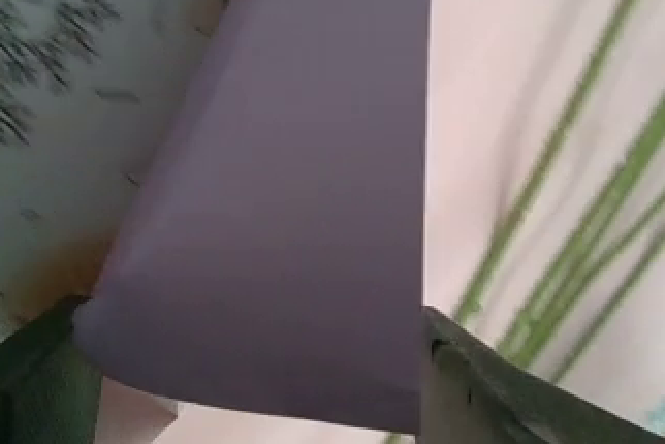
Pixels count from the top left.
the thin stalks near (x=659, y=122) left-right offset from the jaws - 174 millimeters right
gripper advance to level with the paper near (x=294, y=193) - 8 millimeters
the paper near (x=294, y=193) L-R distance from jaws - 7 millimeters right
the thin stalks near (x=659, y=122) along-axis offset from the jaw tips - 171 millimeters
